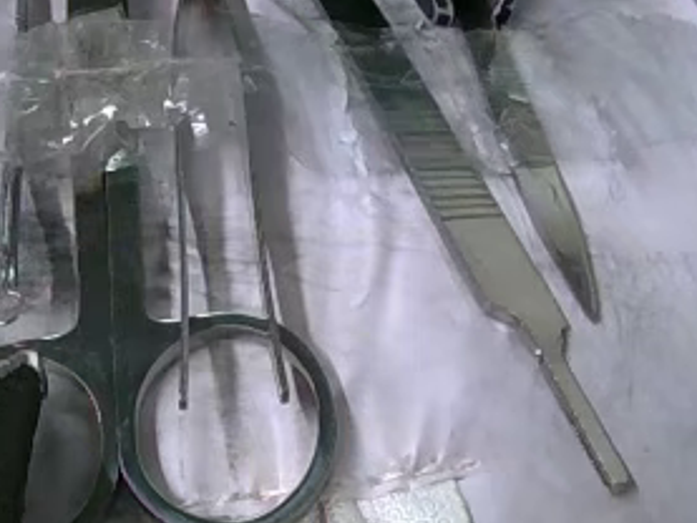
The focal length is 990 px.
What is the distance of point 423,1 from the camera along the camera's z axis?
0.163m

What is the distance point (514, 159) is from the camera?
137 mm

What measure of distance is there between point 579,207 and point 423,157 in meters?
0.022

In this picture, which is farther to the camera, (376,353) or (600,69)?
(600,69)

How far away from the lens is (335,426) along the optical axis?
0.338 feet

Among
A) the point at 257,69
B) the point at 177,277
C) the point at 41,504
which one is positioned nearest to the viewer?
the point at 41,504

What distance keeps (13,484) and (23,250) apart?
4.0 cm

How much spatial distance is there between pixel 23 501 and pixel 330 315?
4.0cm

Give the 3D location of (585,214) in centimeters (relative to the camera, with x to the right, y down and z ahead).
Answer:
(3.1, -0.6, 13.1)

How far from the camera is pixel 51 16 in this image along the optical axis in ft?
0.512

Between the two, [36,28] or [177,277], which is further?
[36,28]

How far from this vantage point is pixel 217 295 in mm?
116

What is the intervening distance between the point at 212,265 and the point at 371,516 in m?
0.039

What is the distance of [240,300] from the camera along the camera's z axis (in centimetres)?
11.6

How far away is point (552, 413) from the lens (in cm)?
10.7

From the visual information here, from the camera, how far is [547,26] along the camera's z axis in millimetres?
164

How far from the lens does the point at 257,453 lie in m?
0.101

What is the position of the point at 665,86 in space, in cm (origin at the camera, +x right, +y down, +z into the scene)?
(4.7, -2.6, 15.3)

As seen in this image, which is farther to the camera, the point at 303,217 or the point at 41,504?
the point at 303,217

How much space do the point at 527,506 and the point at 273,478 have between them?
0.085 ft

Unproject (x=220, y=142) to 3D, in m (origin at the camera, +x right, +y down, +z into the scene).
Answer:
(-0.018, -0.016, 0.135)

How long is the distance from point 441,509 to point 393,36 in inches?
3.36

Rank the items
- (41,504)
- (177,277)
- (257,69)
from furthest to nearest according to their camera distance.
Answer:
(257,69) → (177,277) → (41,504)
